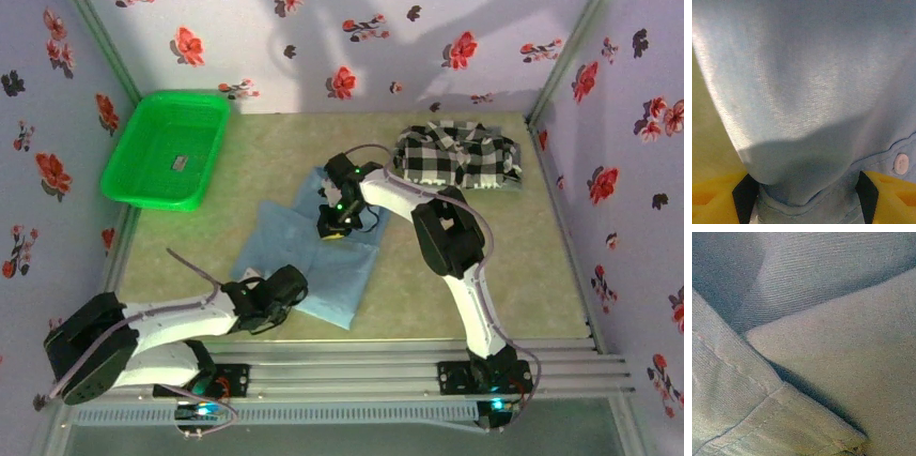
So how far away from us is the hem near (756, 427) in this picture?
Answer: Around 89 millimetres.
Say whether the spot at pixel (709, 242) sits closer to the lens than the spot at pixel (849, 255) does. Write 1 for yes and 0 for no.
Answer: 0
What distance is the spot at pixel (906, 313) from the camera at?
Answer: Around 60 millimetres.
